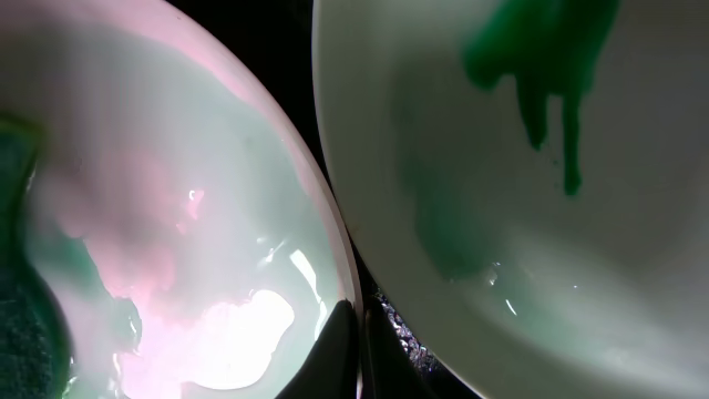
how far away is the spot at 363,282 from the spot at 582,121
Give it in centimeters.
6.7 cm
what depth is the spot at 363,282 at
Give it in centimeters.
9.6 cm
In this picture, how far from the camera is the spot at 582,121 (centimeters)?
8.6 cm
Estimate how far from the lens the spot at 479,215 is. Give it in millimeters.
91 mm
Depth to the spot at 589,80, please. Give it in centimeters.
8.3 cm
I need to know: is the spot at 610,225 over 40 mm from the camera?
Yes
